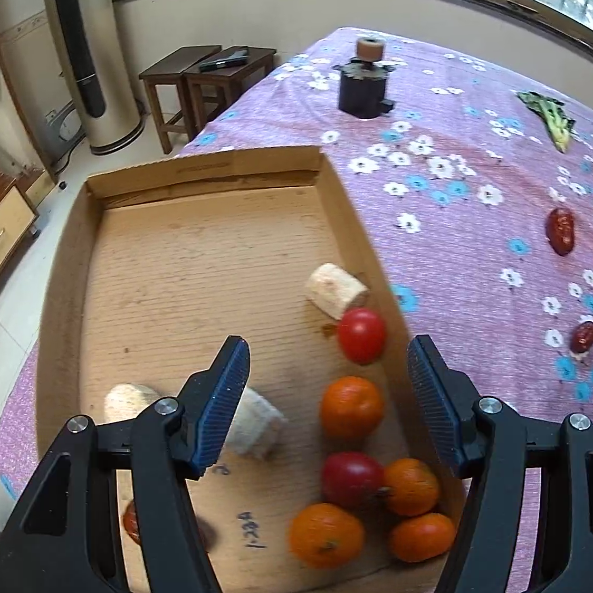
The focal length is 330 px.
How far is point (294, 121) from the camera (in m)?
0.333
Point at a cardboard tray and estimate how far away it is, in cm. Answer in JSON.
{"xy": [184, 252], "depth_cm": 21.9}
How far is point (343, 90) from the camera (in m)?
0.344
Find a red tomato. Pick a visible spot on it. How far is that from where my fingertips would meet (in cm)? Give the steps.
Where the fingertips would meet: at (327, 342), depth ≈ 13.1 cm
Red tomato: at (360, 326), depth ≈ 17.7 cm
Ahead = object depth - fingertip depth = 17.7 - 13.1 = 4.6 cm
Right of the fingertips ≈ 1.8 cm
Down from the fingertips ≈ 0.3 cm
Total distance = √(ahead² + right² + down²) = √(4.6² + 1.8² + 0.3²) = 4.9 cm
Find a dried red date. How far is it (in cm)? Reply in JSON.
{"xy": [559, 222], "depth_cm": 25.0}
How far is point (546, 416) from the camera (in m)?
0.170
